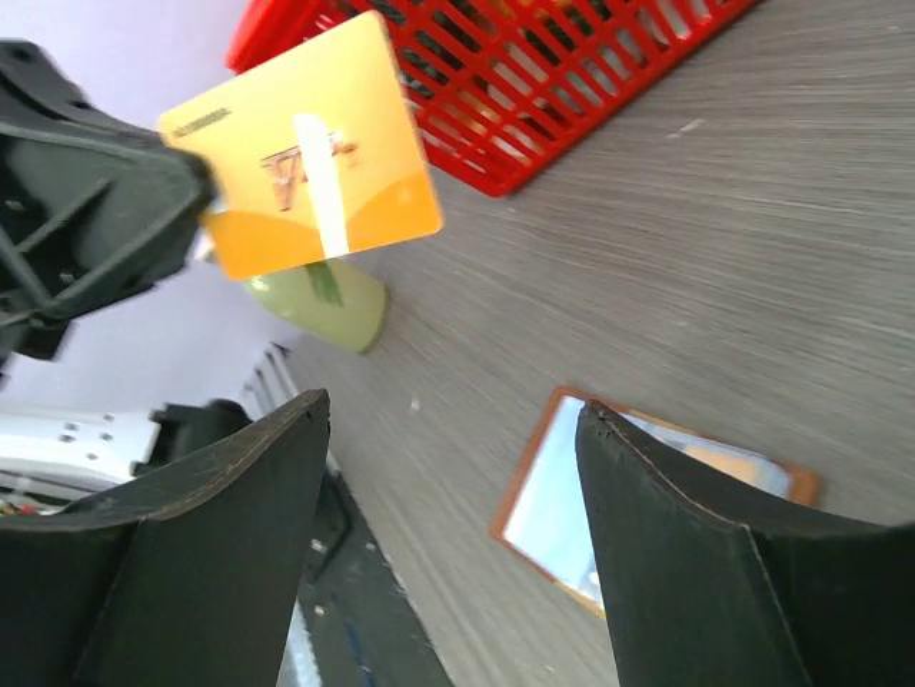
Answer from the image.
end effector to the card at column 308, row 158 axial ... 0.056 meters.
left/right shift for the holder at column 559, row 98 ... 0.075 meters right.
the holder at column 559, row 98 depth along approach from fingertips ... 0.323 meters.
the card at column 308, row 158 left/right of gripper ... Left.
